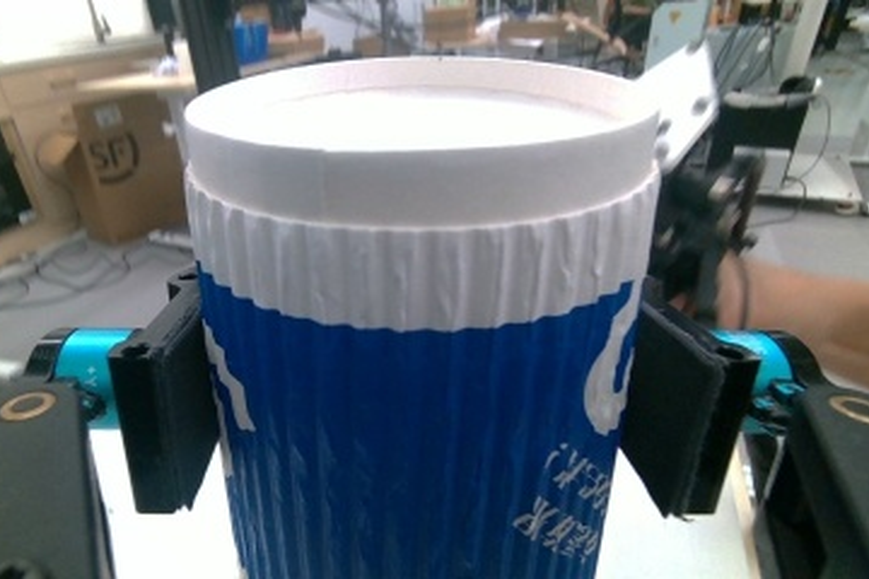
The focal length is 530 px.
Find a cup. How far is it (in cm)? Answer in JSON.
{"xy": [416, 363], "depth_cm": 5.9}
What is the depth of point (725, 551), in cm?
33.5
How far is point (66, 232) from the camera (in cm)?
266.3
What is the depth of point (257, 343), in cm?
6.6
